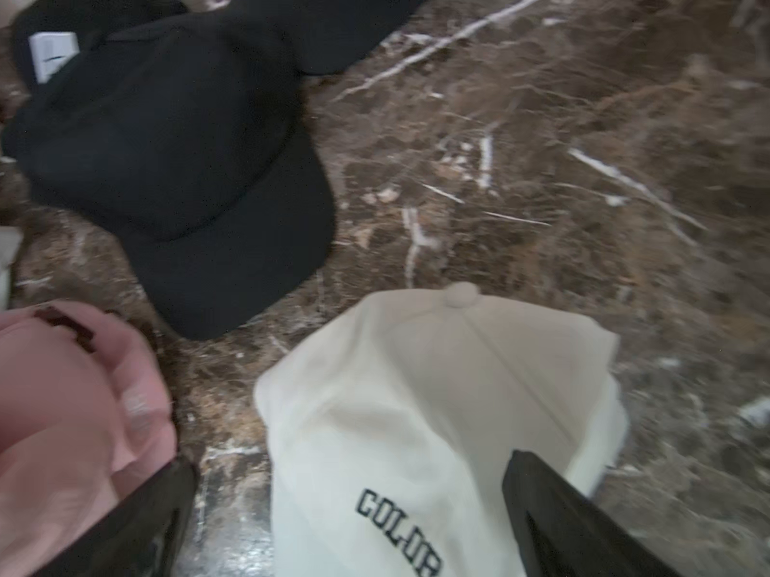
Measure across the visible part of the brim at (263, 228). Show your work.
Real size ~ 16.8 cm
Endpoints: (149, 297), (330, 188)
Size in pixels = sqrt((330 - 149)**2 + (297 - 188)**2) = 211 px
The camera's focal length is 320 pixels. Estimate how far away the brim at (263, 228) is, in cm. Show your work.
Distance from the camera = focal length * real size / size in pixels = 320 * 16.8 / 211 = 25.5 cm
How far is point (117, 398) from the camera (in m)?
0.216
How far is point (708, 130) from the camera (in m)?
0.198
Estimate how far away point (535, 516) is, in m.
0.082
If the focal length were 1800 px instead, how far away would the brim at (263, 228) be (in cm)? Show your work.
Distance from the camera = focal length * real size / size in pixels = 1800 * 16.8 / 211 = 143.3 cm
